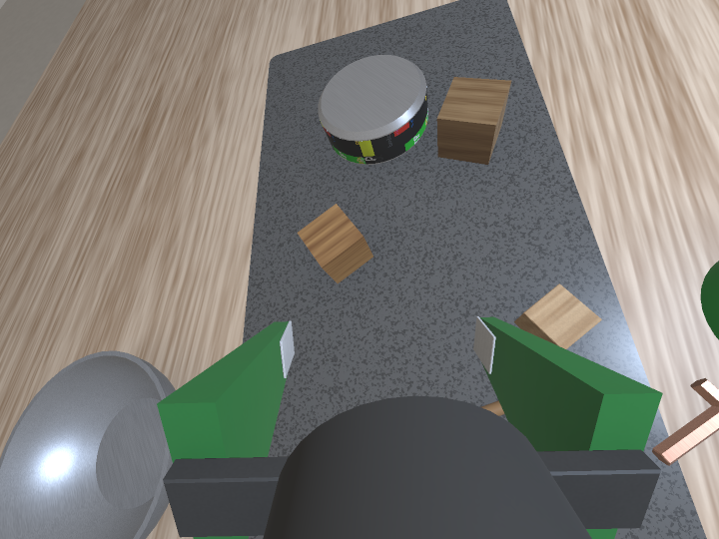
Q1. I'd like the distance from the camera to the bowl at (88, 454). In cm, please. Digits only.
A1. 21.4

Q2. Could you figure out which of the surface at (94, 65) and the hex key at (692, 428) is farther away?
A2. surface at (94, 65)

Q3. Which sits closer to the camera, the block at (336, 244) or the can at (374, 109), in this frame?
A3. block

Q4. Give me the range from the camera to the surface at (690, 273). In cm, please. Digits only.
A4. 17.2

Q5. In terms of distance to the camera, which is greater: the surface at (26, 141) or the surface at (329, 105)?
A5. surface at (26, 141)

